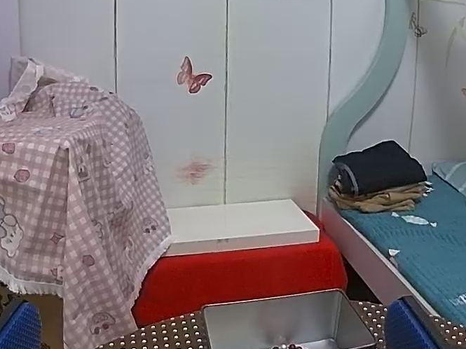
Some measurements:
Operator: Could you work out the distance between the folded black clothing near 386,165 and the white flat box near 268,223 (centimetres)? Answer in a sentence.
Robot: The Euclidean distance from the folded black clothing near 386,165 to the white flat box near 268,223 measures 48.3 centimetres.
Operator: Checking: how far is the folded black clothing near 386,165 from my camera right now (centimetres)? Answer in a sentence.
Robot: From the viewpoint of this photo, the folded black clothing near 386,165 is 149.7 centimetres away.
